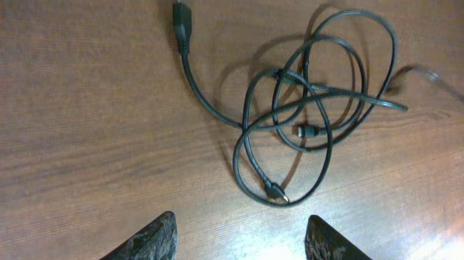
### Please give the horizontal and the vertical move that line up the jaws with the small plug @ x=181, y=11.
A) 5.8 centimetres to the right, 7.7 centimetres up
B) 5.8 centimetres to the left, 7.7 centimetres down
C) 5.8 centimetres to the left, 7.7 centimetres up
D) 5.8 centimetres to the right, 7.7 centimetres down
C

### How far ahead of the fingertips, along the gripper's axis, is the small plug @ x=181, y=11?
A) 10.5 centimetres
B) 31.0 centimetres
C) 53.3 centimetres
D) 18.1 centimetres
D

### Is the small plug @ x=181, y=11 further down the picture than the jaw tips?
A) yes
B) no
B

